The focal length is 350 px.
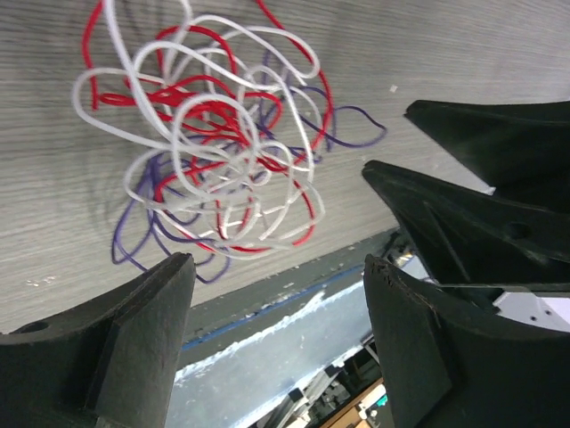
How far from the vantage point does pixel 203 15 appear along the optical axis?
0.458 feet

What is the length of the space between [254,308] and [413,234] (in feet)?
0.704

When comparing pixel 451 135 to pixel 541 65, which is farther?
pixel 541 65

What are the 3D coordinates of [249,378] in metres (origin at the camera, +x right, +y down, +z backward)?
(-0.054, 0.241, -0.517)

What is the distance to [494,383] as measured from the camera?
0.059 meters

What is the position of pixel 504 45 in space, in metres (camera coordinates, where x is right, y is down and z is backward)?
(0.197, -0.154, -0.312)

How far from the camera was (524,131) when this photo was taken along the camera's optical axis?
0.178 meters

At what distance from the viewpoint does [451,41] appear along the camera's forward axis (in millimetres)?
258

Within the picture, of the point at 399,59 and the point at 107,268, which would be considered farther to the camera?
the point at 399,59

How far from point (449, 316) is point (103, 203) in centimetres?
16.0

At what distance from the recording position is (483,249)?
0.175 m

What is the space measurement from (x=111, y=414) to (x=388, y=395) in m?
0.082

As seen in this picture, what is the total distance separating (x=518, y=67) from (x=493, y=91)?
3.5 centimetres

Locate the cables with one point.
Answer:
(218, 169)

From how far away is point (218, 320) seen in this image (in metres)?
0.333

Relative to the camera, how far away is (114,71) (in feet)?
0.437

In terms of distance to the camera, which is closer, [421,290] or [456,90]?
[421,290]

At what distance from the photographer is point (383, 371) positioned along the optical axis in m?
0.120
